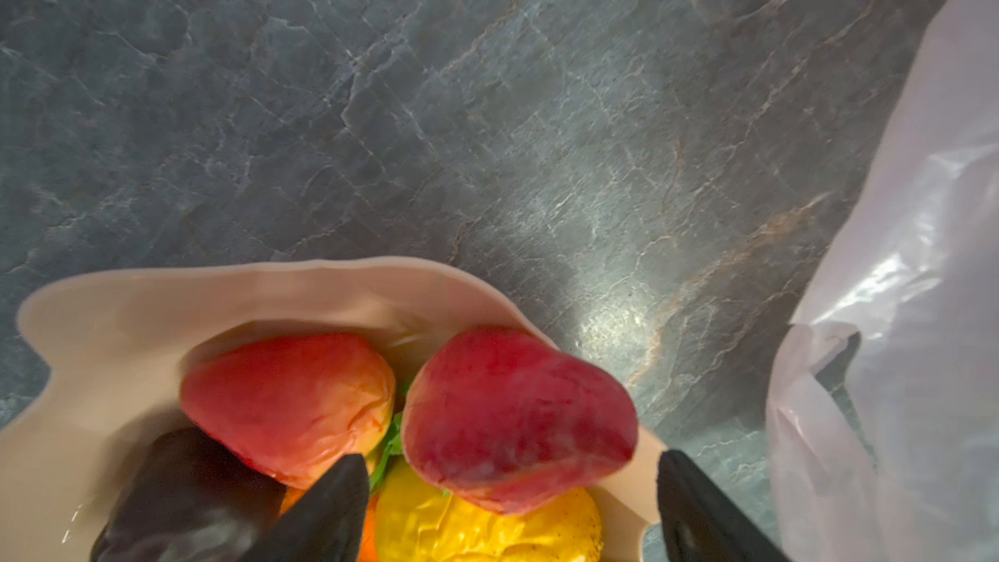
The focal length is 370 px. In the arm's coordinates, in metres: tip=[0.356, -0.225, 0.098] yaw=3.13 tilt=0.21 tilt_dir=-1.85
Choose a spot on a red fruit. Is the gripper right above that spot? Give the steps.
Red fruit: pixel (515, 420)
Where the gripper would land: (502, 480)
Error right in the picture: about 0.003 m
Error up in the picture: about 0.018 m
Picture right, in the arm's axes = (cos(yaw), sin(yaw)) = (cos(3.13), sin(3.13)) = (-1.000, 0.012)
Picture up, in the arm's axes = (-sin(yaw), cos(yaw)) = (-0.012, -1.000)
Move = error right * picture right + error up * picture up = 0.003 * (-1.000, 0.012) + 0.018 * (-0.012, -1.000) = (-0.003, -0.018) m
New position = tip + move = (0.356, -0.225) + (-0.003, -0.018) = (0.353, -0.243) m
Length of the move = sqrt((-0.003)^2 + (-0.018)^2) = 0.018 m
Lined up (within 0.02 m)? 0.018 < 0.02, so yes
